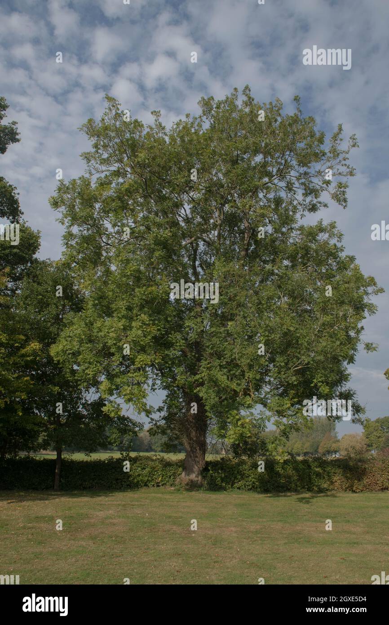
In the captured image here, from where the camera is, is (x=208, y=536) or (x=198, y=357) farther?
(x=198, y=357)

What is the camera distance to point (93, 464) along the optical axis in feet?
79.7

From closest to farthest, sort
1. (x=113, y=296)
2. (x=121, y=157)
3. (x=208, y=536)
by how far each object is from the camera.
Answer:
(x=208, y=536) → (x=113, y=296) → (x=121, y=157)

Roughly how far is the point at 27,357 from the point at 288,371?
1173cm

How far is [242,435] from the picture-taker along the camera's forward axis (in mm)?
17250

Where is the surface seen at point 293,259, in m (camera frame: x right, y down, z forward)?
(5.02, -2.69, 22.38)

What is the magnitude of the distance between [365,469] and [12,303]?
70.0 ft

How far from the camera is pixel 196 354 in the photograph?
21016mm

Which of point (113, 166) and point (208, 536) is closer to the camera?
point (208, 536)

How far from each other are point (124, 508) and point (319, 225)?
16057 mm

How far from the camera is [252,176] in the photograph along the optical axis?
21672 mm

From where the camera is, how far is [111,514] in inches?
640

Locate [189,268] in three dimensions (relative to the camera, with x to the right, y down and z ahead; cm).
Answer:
(-27, -231, 2289)

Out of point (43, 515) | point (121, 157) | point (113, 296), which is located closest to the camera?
point (43, 515)

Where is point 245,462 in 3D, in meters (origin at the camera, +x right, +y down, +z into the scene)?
(2.78, 8.17, 23.94)

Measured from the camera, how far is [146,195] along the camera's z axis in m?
22.7

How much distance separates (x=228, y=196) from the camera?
2298cm

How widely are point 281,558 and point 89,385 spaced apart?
13986 millimetres

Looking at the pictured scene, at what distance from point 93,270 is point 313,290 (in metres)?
10.4

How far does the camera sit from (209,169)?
71.8ft

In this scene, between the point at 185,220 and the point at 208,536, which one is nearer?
the point at 208,536

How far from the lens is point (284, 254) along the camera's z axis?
22078 millimetres

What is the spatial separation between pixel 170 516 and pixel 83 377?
6.82 m
